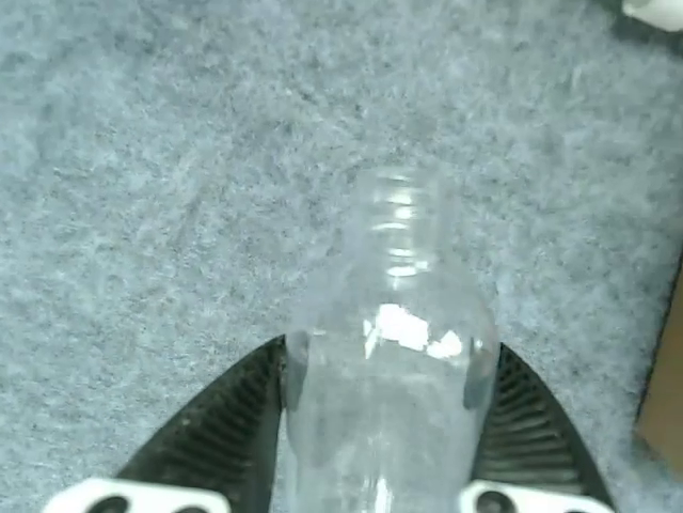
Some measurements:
Question: What distance separates the point at (544,131) from the camera? No need to be exact.
Answer: Approx. 174 mm

Question: What distance separates the point at (661,191) from the camera? No need to be exact.
Answer: Approx. 180 mm

Question: What distance separates the point at (438,239) from the camera? No need to be exact.
Answer: Approx. 177 mm

Question: What distance separates the point at (456,232) from the camera? No need to be exact.
Answer: Approx. 182 mm

Question: What distance separates the point at (78,319) from the camera? No need to be exact.
Answer: Approx. 187 mm

